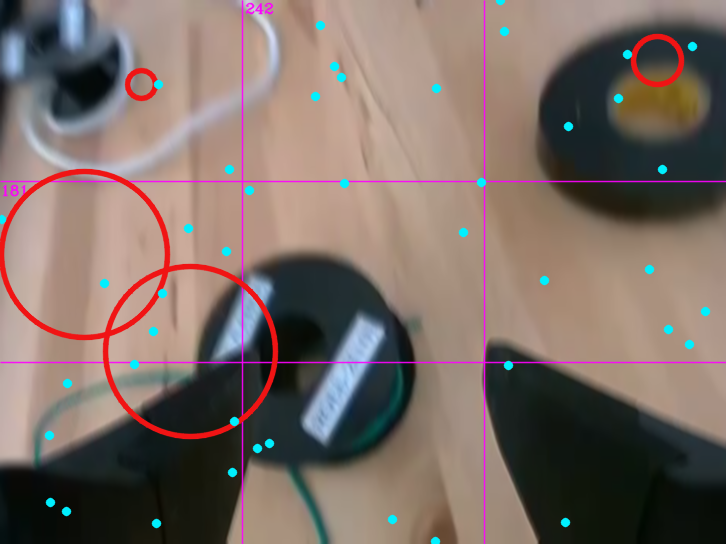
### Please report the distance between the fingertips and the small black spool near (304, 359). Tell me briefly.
6.3 cm in a straight line.

